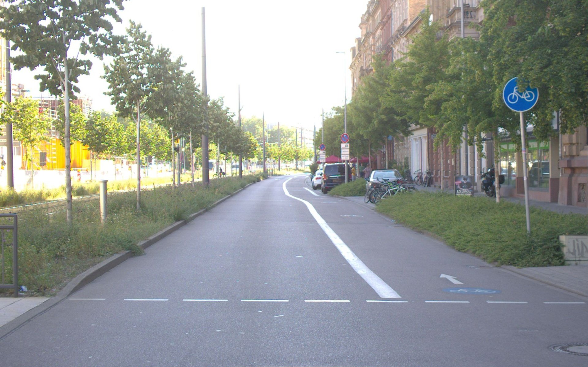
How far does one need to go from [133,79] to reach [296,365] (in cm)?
2139

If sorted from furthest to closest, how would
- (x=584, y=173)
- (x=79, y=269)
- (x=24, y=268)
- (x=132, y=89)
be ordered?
(x=584, y=173)
(x=132, y=89)
(x=79, y=269)
(x=24, y=268)

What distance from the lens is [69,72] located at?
63.6 feet

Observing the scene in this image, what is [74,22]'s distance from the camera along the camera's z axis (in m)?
18.8

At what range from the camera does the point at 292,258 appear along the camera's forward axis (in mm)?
18634

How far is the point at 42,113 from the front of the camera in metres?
58.6

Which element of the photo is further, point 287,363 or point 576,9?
point 576,9

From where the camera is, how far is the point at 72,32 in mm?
19422

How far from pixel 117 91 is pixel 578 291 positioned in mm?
18057

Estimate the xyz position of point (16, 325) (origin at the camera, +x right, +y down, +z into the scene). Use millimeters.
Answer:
(-2683, 1414, 10239)

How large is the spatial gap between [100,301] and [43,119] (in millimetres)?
48417

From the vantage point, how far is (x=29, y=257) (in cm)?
1448

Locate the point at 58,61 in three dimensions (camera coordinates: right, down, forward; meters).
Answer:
(-4.29, -2.17, 19.23)

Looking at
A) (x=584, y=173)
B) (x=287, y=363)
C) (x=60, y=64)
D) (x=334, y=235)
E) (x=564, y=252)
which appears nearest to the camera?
(x=287, y=363)

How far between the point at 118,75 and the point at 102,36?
33.8 feet

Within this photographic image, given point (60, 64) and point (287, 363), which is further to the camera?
point (60, 64)

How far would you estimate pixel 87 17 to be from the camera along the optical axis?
18968mm

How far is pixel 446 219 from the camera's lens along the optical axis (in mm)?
26397

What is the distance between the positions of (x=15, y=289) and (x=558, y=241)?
9226 mm

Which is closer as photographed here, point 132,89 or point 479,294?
point 479,294

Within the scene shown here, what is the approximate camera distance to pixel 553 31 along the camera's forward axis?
60.1ft

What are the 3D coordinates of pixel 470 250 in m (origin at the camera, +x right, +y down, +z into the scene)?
(3.52, 1.39, 20.65)

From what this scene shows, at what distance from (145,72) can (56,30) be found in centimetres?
802
